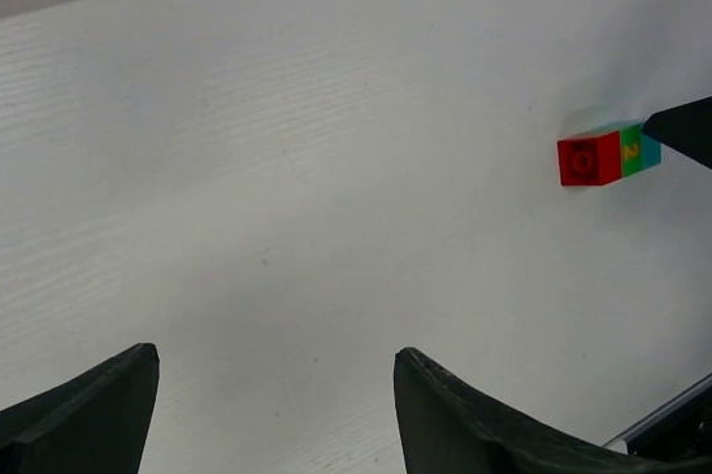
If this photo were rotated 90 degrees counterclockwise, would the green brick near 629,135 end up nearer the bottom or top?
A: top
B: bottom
A
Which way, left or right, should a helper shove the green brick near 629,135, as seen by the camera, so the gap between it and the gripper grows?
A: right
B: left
A
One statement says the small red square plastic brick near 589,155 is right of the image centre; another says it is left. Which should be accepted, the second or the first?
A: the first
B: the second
A
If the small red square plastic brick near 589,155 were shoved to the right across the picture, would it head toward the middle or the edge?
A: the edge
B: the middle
A
